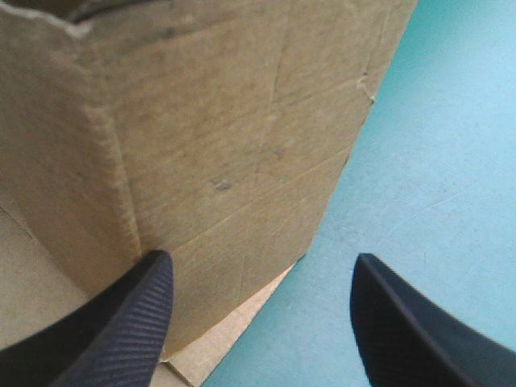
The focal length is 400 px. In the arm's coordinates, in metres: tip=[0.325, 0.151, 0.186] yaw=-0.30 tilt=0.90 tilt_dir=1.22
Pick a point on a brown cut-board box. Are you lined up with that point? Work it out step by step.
Brown cut-board box: pixel (187, 128)
Going straight down, the gripper lands at: (242, 339)
Gap right in the picture ≈ -0.022 m
Gap up in the picture ≈ 0.023 m
Picture right, in the arm's axes = (cos(yaw), sin(yaw)) = (cos(-0.30), sin(-0.30)) = (0.955, -0.296)
Picture up, in the arm's axes = (-sin(yaw), cos(yaw)) = (0.296, 0.955)
Move = gap right × picture right + gap up × picture up = -0.022 × (0.955, -0.296) + 0.023 × (0.296, 0.955) = (-0.014, 0.028) m
Goal = tip + move = (0.325, 0.151) + (-0.014, 0.028) = (0.311, 0.179) m
Distance to move = √((-0.014)² + 0.028²) = 0.031 m
Lined up (within 0.02 m)? 0.031 ≥ 0.02, so no
